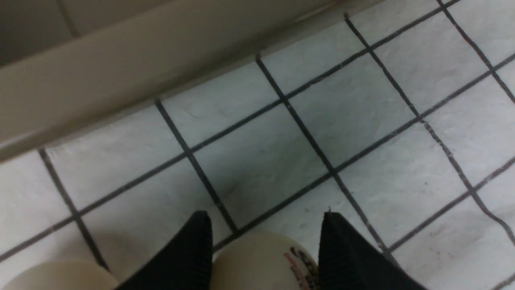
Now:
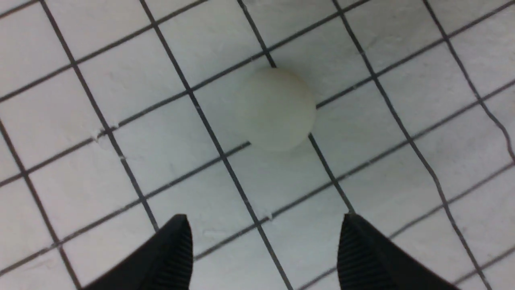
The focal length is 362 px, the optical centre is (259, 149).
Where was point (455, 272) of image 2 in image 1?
out of view
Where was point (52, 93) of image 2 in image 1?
out of view
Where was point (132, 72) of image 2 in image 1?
out of view
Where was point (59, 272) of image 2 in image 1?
out of view
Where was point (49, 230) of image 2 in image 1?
out of view
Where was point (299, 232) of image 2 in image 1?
out of view
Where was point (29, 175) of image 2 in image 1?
out of view
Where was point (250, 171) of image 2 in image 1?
out of view
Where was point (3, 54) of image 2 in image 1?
out of view
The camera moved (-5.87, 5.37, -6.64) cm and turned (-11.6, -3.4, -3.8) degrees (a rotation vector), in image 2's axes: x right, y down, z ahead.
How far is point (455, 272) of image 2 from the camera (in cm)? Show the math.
In image 1: out of view, so can't triangulate
Depth ≈ 21.8 cm
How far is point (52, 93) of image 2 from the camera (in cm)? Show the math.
In image 1: out of view, so can't triangulate
Depth ≈ 21.2 cm
